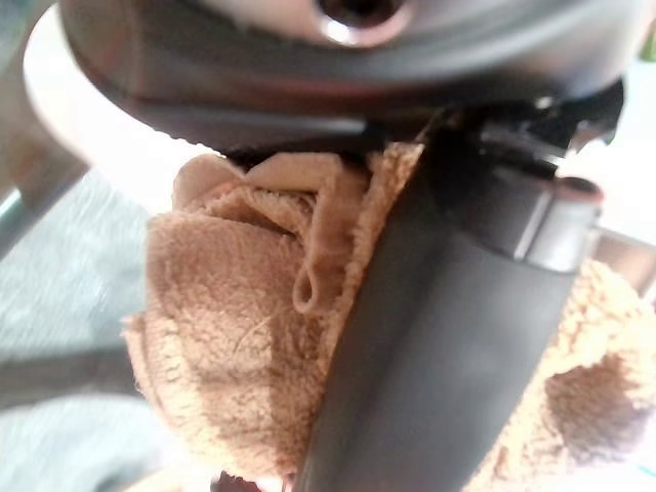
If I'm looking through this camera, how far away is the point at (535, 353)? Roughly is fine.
I'd say 6 centimetres.
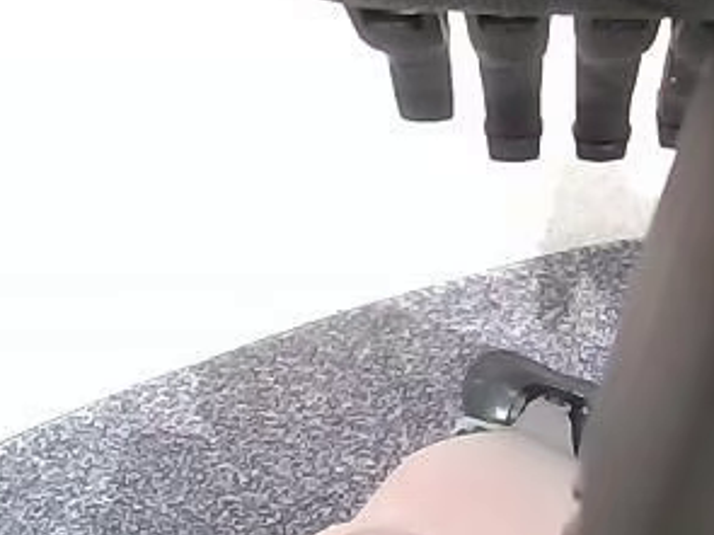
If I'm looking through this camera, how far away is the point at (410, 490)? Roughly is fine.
I'd say 26 centimetres.
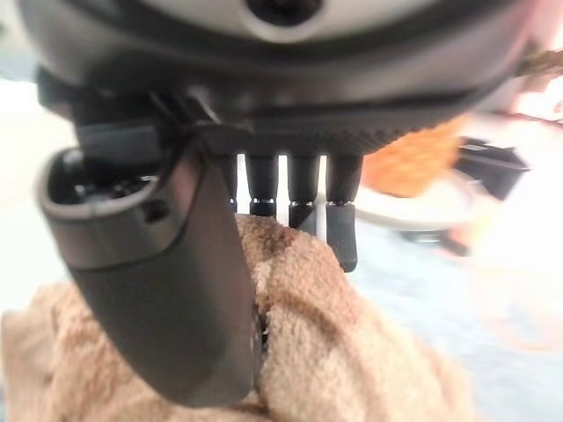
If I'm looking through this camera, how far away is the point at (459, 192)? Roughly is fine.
I'd say 29 centimetres.
